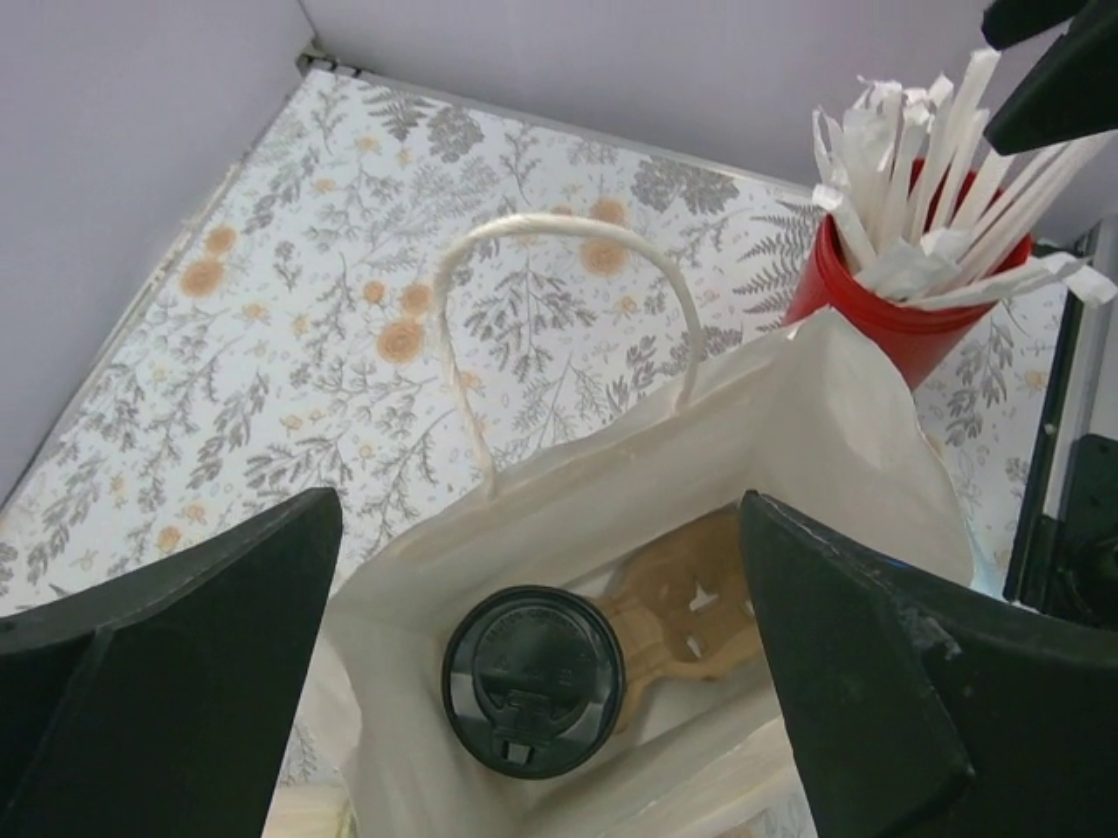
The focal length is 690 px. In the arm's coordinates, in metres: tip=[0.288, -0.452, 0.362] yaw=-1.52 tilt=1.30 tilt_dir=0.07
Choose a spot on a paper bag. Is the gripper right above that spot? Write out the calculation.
Paper bag: pixel (800, 418)
Spot straight below the gripper: (575, 629)
Error right in the picture ≈ 0.100 m
Error up in the picture ≈ 0.077 m
Picture right, in the arm's axes = (cos(yaw), sin(yaw)) = (cos(-1.52), sin(-1.52)) = (0.051, -0.999)
Picture up, in the arm's axes = (-sin(yaw), cos(yaw)) = (0.999, 0.051)
Move = error right * picture right + error up * picture up = 0.100 * (0.051, -0.999) + 0.077 * (0.999, 0.051) = (0.082, -0.096) m
Goal = tip + move = (0.288, -0.452) + (0.082, -0.096) = (0.370, -0.548) m
Distance to move = sqrt(0.082^2 + (-0.096)^2) = 0.126 m
Lined up (within 0.02 m)? 0.126 >= 0.02, so no
